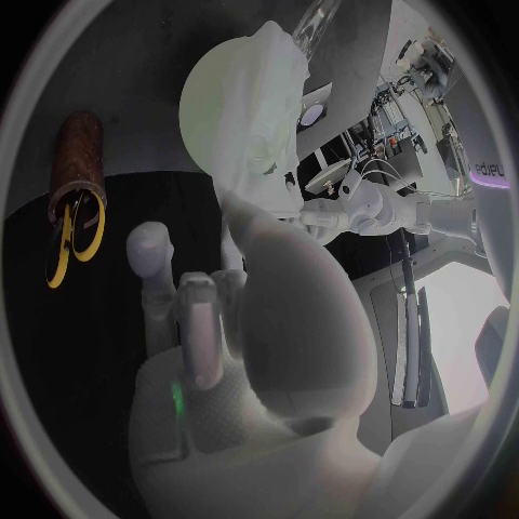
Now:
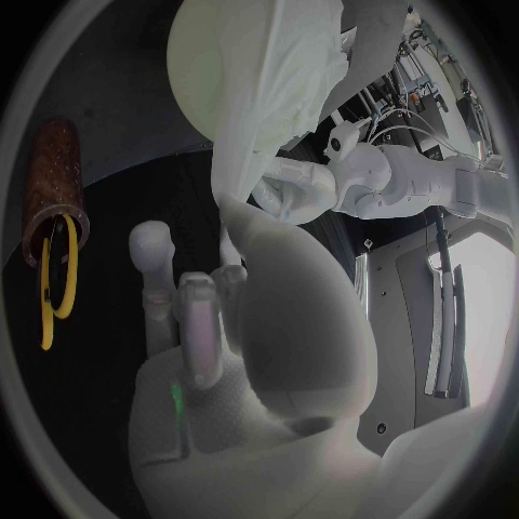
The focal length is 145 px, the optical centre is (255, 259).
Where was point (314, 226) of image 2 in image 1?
hidden
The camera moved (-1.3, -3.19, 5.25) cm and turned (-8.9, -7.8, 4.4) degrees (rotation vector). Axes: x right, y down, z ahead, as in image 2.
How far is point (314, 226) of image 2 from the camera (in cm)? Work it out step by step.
In image 1: hidden, so can't triangulate
Depth by eye ≈ 134.9 cm
